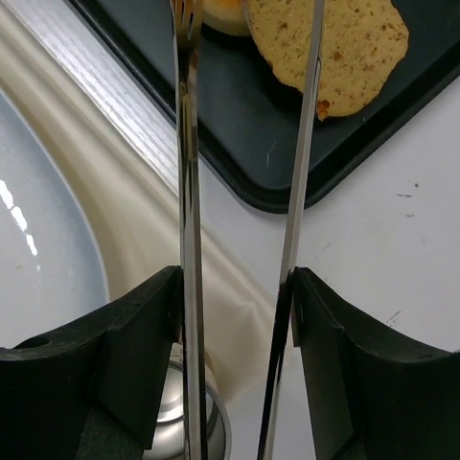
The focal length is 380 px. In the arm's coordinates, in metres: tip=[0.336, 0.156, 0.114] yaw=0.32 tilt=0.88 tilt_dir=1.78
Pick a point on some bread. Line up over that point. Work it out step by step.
Bread: at (364, 43)
Spot straight below the gripper: (224, 258)
Gap right in the image ≈ 0.081 m
Gap up in the image ≈ 0.128 m
Image right, in the arm's axes = (cos(yaw), sin(yaw)) = (cos(0.32), sin(0.32)) = (0.949, 0.315)
Image up, in the arm's axes = (-sin(yaw), cos(yaw)) = (-0.315, 0.949)
Move = gap right × image right + gap up × image up = 0.081 × (0.949, 0.315) + 0.128 × (-0.315, 0.949) = (0.037, 0.147) m
New position = tip + move = (0.336, 0.156) + (0.037, 0.147) = (0.373, 0.303) m
Length of the move = √(0.037² + 0.147²) = 0.152 m
Lined up already (within 0.02 m)? 0.152 ≥ 0.02, so no
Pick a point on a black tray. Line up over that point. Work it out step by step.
Black tray: at (249, 114)
Spot straight below the gripper: (224, 258)
Gap right in the image ≈ 0.018 m
Gap up in the image ≈ 0.094 m
Image right, in the arm's axes = (cos(yaw), sin(yaw)) = (cos(0.32), sin(0.32)) = (0.949, 0.315)
Image up, in the arm's axes = (-sin(yaw), cos(yaw)) = (-0.315, 0.949)
Move = gap right × image right + gap up × image up = 0.018 × (0.949, 0.315) + 0.094 × (-0.315, 0.949) = (-0.013, 0.095) m
New position = tip + move = (0.336, 0.156) + (-0.013, 0.095) = (0.323, 0.251) m
Length of the move = √((-0.013)² + 0.095²) = 0.096 m
Lined up already (within 0.02 m)? 0.096 ≥ 0.02, so no
